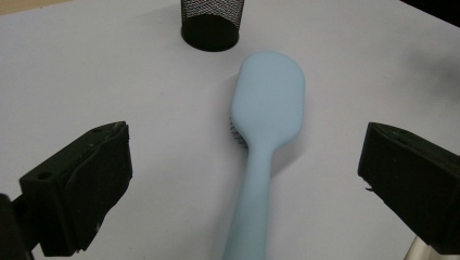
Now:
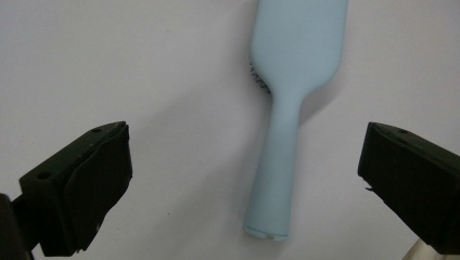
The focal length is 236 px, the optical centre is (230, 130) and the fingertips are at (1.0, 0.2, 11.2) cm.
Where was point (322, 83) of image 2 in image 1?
[289, 139]
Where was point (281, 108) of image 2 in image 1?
[255, 157]
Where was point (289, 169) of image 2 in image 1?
[263, 209]
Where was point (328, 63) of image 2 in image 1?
[293, 123]
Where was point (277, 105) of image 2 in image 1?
[252, 155]
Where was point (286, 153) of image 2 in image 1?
[261, 195]
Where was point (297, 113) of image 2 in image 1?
[270, 162]
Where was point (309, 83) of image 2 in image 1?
[279, 138]
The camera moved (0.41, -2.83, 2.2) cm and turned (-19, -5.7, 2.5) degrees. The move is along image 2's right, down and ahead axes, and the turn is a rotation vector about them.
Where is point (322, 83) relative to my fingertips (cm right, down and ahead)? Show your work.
Match in image 1: (289, 139)
Lens distortion: small
With the camera's turn undone = (289, 139) rotated by (19, 5.7, -2.5) degrees = (317, 54)
Shift in y = 54 - 83 = -29 px
Pixels from centre = 54 - 130 = -76 px
Depth = (focal length * move down - pixels from centre * move ahead) / shift = (236 * (-2.83) - (-76) * 2.2) / (-29) = (-667.88 - (-167.2)) / (-29) = -500.68 / (-29) = 17.3 cm
Right of the camera = (x - centre x) * depth / focal length = (322 - 230) * 17.3 / 236 = 6.7 cm
Down from the camera = (y - centre y) * depth / focal length = (83 - 130) * 17.3 / 236 = -3.4 cm
From the fingertips = (right, down, depth) - fingertips = (6.7, -3.4, 17.3) - (1.0, 0.2, 11.2) = (5.7, -3.6, 6.1) cm
Between the fingers? no
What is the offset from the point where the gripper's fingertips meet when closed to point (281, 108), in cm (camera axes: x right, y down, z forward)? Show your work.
Match in image 1: (255, 157)
Lens distortion: small
With the camera's turn undone = (255, 157) rotated by (19, 5.7, -2.5) degrees = (279, 76)
Shift in y = 76 - 108 = -32 px
Pixels from centre = 76 - 130 = -54 px
Depth = (focal length * move down - pixels from centre * move ahead) / shift = (236 * (-2.83) - (-54) * 2.2) / (-32) = (-667.88 - (-118.8)) / (-32) = -549.08 / (-32) = 17.2 cm
Right of the camera = (x - centre x) * depth / focal length = (281 - 230) * 17.2 / 236 = 3.7 cm
Down from the camera = (y - centre y) * depth / focal length = (108 - 130) * 17.2 / 236 = -1.6 cm
From the fingertips = (right, down, depth) - fingertips = (3.7, -1.6, 17.2) - (1.0, 0.2, 11.2) = (2.7, -1.8, 6.0) cm
Between the fingers? no
